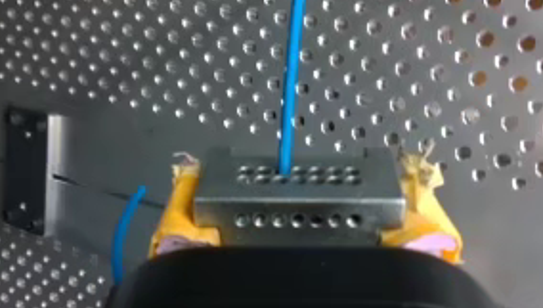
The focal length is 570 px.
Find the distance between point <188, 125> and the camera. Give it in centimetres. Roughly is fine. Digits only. 39
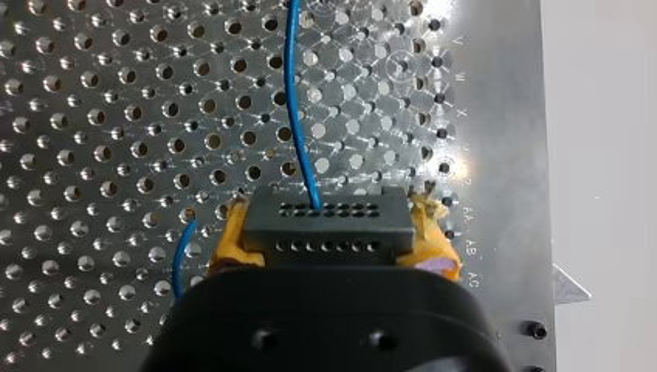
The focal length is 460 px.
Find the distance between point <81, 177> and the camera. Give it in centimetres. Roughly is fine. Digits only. 26
